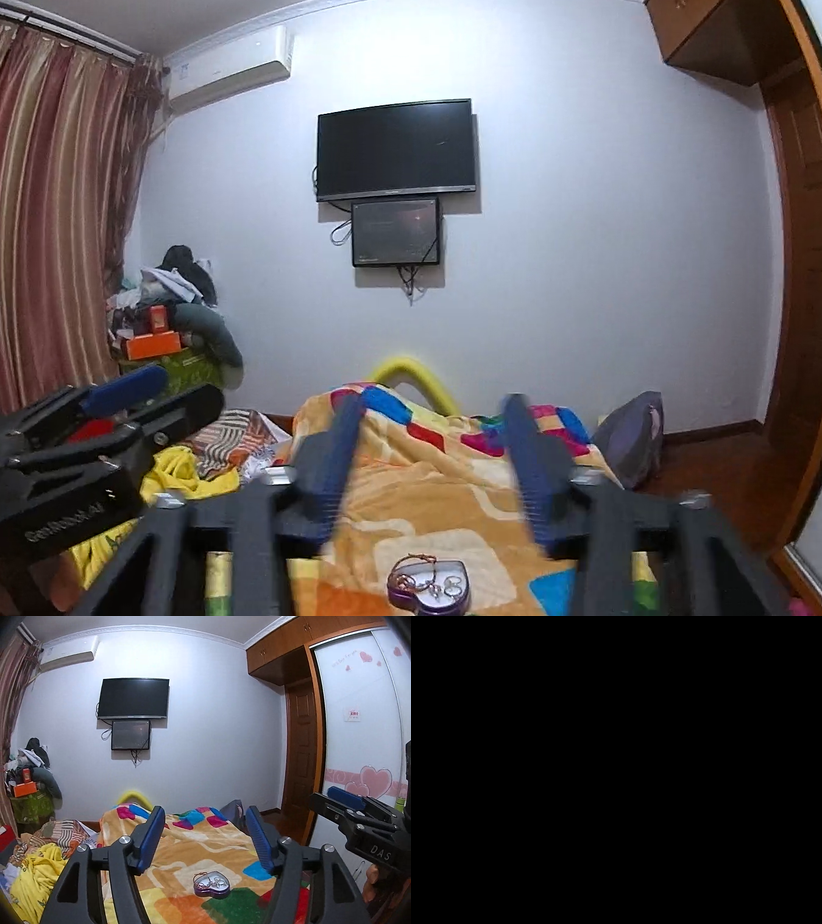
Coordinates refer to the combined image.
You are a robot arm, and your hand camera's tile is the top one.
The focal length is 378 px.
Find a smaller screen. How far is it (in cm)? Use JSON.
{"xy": [395, 233], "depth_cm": 159.9}
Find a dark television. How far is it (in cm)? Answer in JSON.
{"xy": [395, 149], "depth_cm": 155.5}
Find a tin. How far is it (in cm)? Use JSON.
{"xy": [431, 591], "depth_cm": 35.5}
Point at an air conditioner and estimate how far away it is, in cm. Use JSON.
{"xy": [230, 71], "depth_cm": 153.1}
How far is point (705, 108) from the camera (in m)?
1.36
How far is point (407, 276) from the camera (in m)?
1.70
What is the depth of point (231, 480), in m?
0.74
